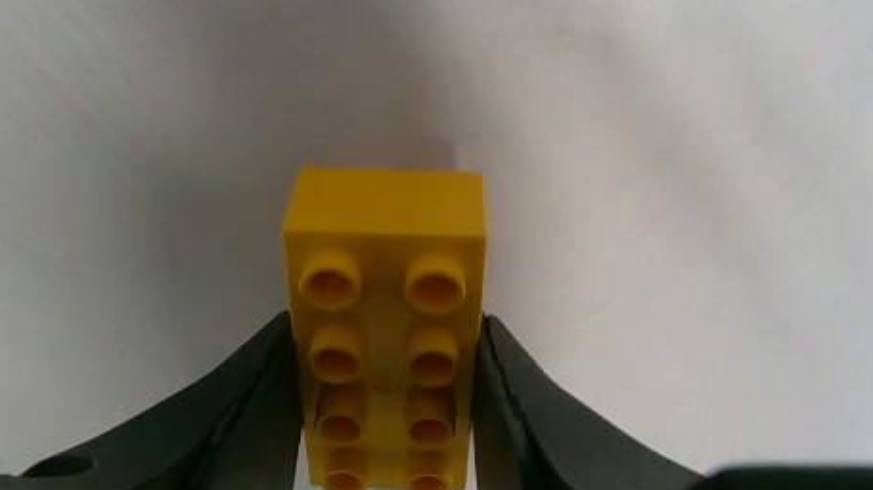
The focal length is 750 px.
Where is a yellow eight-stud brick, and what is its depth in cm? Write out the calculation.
Position in the image: (383, 238)
Edges: (293, 334), (479, 334)
Apparent size = 479 − 293 = 186 px
Real size ≈ 3.1 cm
Depth = focal length × real size ÷ apparent size = 750 × 3.1 ÷ 186 = 12.5 cm
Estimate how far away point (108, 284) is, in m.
0.155
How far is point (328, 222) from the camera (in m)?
0.115
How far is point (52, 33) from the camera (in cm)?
12.8
